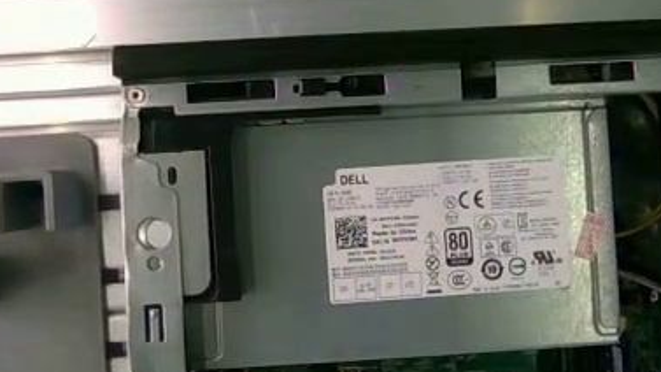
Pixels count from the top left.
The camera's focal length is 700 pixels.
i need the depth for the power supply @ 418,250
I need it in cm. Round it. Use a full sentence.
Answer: Measured from the camera, the power supply @ 418,250 is 22 centimeters away.
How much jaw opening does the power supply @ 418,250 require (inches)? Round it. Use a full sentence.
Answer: Measured across, the power supply @ 418,250 comes to 3 inches.
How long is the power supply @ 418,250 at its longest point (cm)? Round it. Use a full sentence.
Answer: In real life, the power supply @ 418,250 is about 12 centimeters long.
